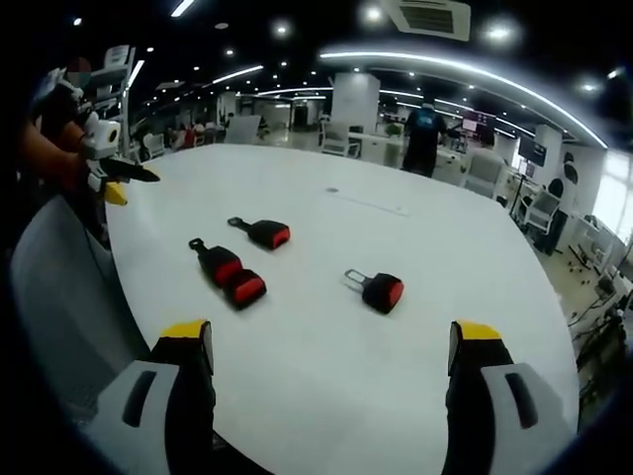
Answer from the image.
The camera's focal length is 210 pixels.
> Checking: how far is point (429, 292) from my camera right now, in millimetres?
299 millimetres from the camera.
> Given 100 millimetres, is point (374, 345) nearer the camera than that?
Nope
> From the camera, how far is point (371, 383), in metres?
I'd say 0.178 metres.
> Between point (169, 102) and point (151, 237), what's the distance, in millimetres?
I get 6839 millimetres.
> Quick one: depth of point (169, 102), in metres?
Roughly 4.021 metres.
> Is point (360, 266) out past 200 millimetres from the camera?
Yep
